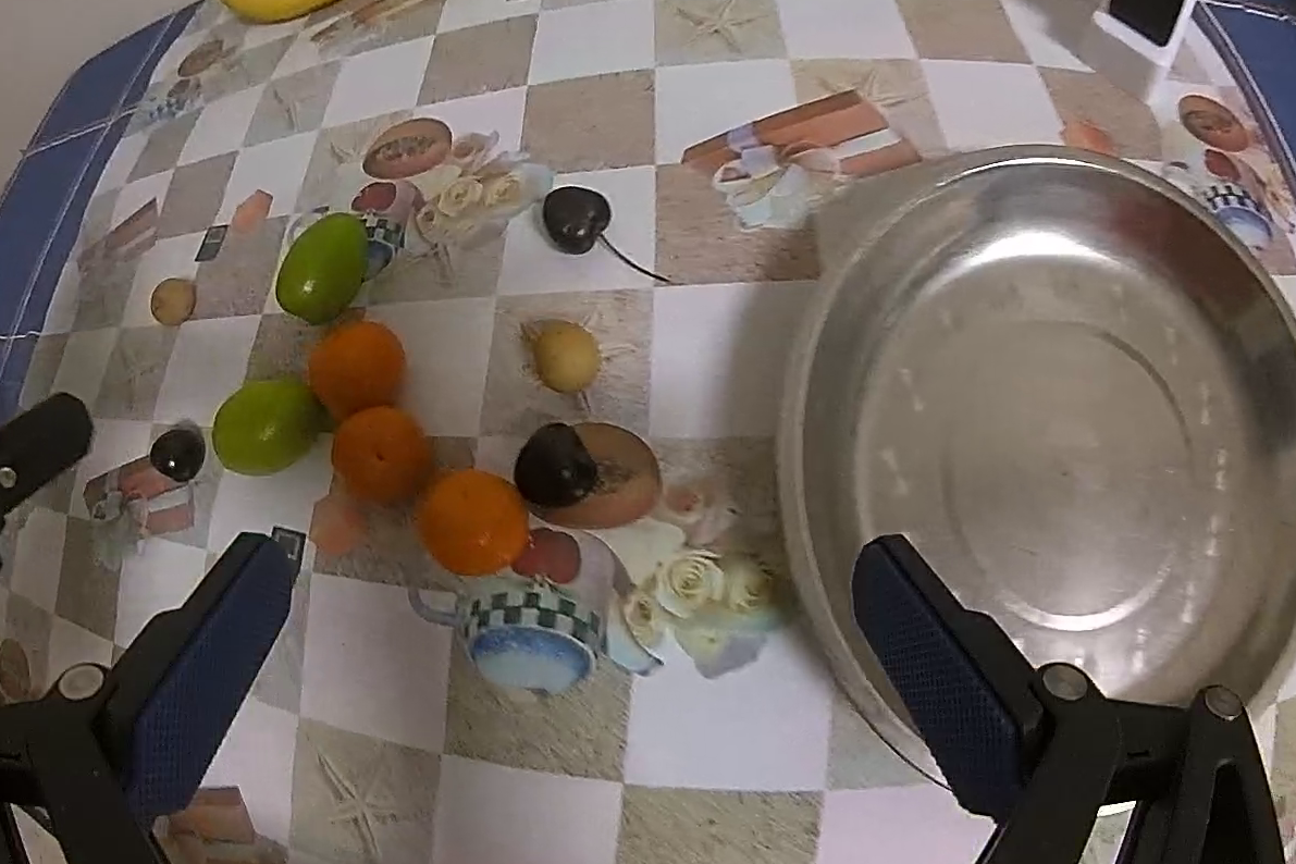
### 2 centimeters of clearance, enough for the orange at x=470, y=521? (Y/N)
N.

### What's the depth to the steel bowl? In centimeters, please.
About 20.4 centimeters.

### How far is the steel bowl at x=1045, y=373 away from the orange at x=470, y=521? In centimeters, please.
About 21.6 centimeters.

